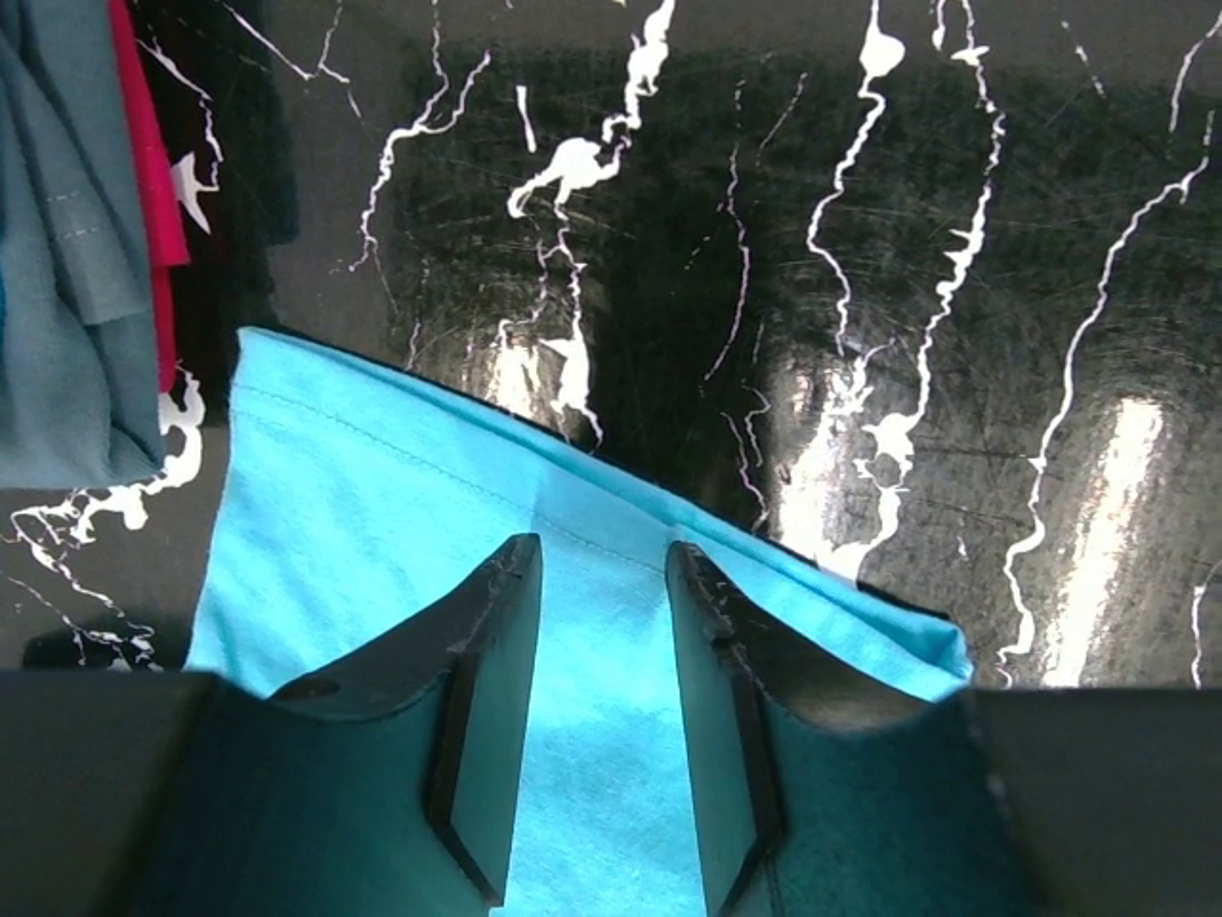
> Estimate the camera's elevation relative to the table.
5.8 inches.
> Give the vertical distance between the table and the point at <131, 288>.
0.9 inches.
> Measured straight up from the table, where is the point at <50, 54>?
1.0 inches.
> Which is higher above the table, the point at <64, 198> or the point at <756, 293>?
The point at <64, 198>.
